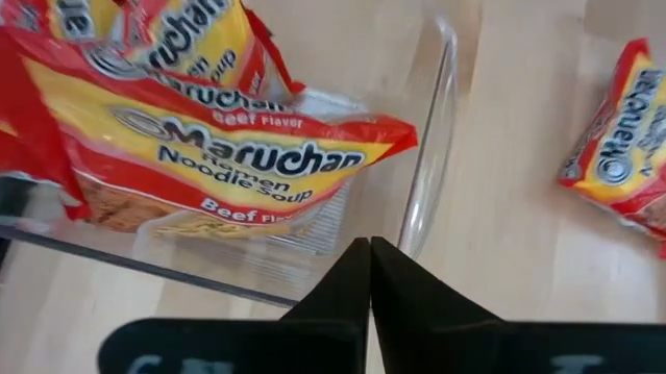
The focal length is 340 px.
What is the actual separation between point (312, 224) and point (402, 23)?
180 mm

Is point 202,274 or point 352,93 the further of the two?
point 352,93

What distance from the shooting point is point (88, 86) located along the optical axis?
12.9cm

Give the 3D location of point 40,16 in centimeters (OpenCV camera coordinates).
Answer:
(-13.3, -7.7, 15.4)

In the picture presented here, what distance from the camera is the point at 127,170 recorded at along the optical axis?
0.461ft

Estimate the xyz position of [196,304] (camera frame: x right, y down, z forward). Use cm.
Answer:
(-9.2, 7.9, 22.6)

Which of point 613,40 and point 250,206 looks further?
point 613,40

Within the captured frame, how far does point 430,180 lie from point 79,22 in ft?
0.755

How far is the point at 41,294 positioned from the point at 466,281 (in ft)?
0.950

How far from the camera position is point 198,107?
13.6 centimetres

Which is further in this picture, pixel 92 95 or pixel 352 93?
pixel 352 93

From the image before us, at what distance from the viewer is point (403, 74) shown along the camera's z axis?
0.270 meters

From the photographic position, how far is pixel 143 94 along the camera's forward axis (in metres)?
0.132

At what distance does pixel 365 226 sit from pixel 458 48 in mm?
168

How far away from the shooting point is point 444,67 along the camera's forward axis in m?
0.275

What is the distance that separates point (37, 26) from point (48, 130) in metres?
0.058

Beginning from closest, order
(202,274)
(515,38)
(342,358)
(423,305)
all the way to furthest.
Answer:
(342,358) < (423,305) < (202,274) < (515,38)

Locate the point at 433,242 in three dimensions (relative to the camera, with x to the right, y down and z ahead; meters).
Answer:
(0.075, 0.042, 0.252)

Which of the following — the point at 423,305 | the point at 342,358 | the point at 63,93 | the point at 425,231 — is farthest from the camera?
the point at 425,231

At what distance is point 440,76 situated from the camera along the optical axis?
0.274m

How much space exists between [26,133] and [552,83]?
0.350 meters

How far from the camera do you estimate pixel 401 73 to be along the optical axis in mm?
270

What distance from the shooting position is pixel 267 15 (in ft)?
0.862
